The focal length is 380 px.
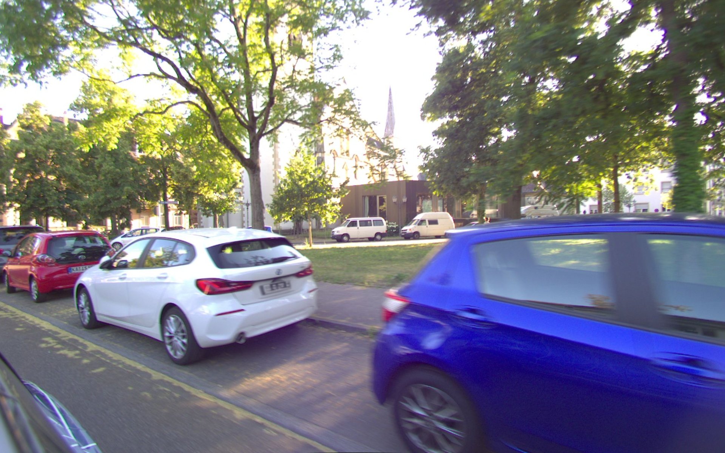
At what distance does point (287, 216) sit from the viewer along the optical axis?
23.6 m

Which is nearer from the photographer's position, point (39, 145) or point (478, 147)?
point (478, 147)

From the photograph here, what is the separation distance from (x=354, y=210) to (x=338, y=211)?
1898cm

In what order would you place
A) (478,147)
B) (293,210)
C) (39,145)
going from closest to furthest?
(478,147) → (293,210) → (39,145)

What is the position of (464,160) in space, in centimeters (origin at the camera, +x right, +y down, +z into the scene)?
(598, -349, 2092)

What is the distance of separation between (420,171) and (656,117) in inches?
771

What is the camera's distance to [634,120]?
825 cm

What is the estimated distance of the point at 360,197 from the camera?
1636 inches

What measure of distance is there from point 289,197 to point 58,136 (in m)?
24.4

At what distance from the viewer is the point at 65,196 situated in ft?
113

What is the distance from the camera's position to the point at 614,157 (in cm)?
1411

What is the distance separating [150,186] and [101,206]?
785 inches

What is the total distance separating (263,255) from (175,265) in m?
0.96

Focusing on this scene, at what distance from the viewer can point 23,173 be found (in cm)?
3134

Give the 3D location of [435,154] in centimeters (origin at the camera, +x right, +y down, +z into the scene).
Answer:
(483, -426, 2321)

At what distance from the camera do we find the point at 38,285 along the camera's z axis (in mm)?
7532

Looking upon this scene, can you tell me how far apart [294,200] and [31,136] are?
27478 millimetres

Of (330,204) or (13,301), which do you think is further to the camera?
(330,204)

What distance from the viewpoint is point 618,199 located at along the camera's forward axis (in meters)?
23.1

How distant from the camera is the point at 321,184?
923 inches

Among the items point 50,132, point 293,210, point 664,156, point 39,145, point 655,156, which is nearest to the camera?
point 293,210

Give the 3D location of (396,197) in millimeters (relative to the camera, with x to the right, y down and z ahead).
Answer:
(4105, -2765, 38795)

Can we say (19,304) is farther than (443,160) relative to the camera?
No
